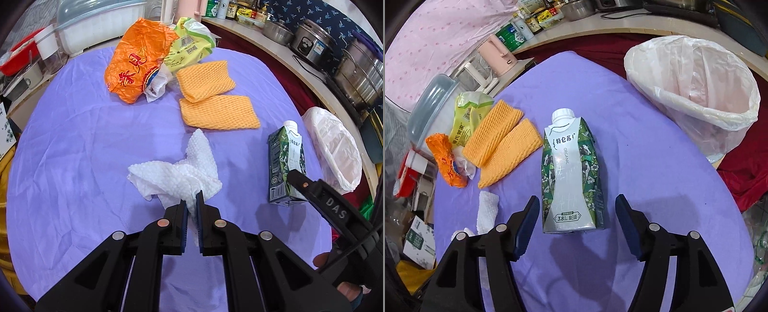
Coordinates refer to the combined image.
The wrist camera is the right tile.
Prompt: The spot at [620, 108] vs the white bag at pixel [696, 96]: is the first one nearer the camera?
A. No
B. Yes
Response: B. Yes

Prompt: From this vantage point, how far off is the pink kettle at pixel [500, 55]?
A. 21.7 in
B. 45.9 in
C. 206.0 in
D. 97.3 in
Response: A. 21.7 in

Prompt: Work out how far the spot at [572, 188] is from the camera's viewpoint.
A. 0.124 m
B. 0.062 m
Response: A. 0.124 m

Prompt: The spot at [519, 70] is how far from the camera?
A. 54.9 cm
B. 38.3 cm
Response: A. 54.9 cm

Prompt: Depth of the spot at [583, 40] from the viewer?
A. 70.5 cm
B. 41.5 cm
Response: B. 41.5 cm

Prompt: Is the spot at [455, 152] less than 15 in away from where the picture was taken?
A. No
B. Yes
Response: B. Yes

